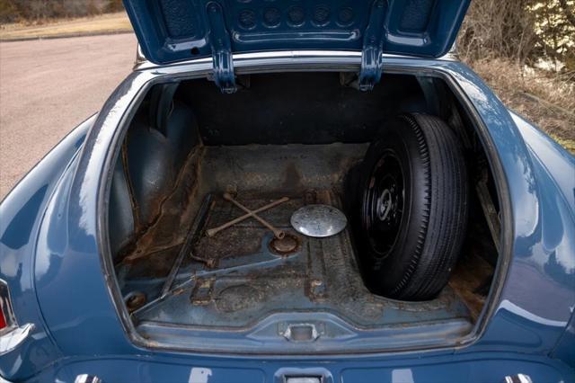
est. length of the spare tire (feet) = 2.1
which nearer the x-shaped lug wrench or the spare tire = spare tire
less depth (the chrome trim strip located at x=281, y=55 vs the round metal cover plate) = chrome trim strip
